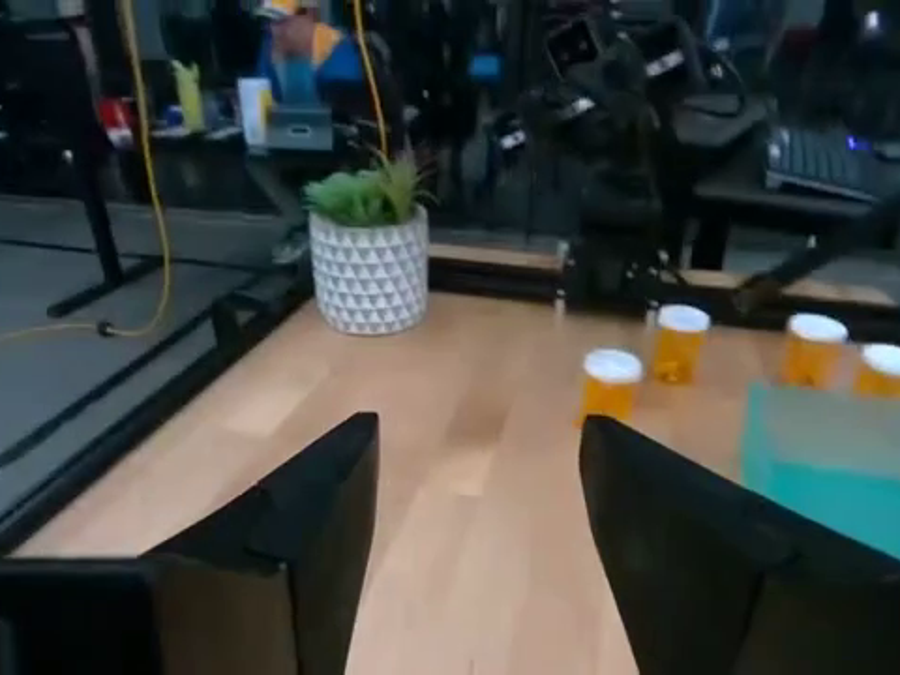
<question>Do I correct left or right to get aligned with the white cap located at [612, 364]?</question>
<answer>Right!</answer>
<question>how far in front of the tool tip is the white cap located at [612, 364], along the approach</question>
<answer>About 37.5 centimetres.</answer>
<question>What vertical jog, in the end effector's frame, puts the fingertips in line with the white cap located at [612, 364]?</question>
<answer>13.4 centimetres down.</answer>
